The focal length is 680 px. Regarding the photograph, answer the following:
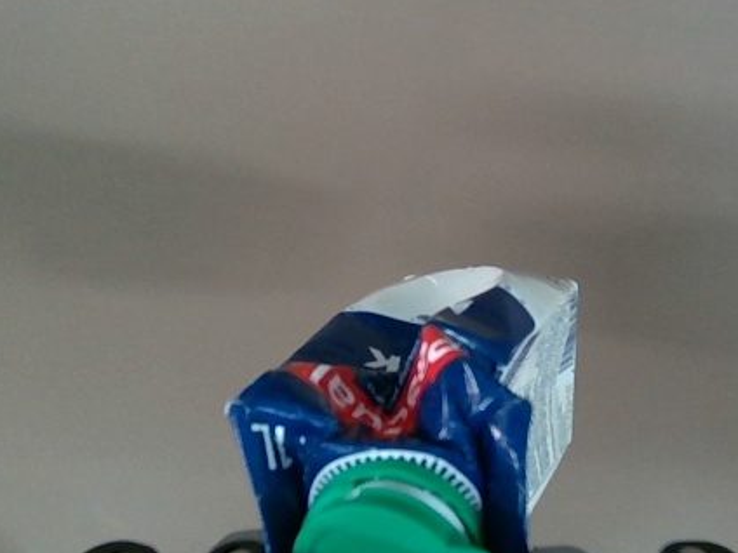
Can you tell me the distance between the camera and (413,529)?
0.104 meters

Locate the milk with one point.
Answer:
(463, 364)

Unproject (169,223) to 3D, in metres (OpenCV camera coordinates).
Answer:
(-0.142, -0.039, 0.503)

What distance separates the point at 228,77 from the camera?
17.83 inches

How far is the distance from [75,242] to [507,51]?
33.7 centimetres

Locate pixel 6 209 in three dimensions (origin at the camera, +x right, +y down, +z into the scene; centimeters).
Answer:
(-25.7, -4.8, 50.6)

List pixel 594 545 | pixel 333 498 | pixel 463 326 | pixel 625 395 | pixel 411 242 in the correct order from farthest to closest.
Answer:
1. pixel 594 545
2. pixel 625 395
3. pixel 411 242
4. pixel 463 326
5. pixel 333 498

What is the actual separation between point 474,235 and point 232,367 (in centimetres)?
22.1

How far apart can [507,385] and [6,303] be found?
1.684 feet

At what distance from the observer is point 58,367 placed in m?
0.565

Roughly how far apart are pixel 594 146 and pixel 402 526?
0.402 meters

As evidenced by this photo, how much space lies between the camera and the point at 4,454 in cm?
60.7

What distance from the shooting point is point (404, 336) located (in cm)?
14.1

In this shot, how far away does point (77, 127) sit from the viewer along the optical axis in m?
0.476

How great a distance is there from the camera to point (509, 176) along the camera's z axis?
468mm

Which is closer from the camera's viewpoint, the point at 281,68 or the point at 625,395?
the point at 281,68

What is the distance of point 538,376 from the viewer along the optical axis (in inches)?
6.62

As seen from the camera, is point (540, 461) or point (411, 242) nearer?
point (540, 461)
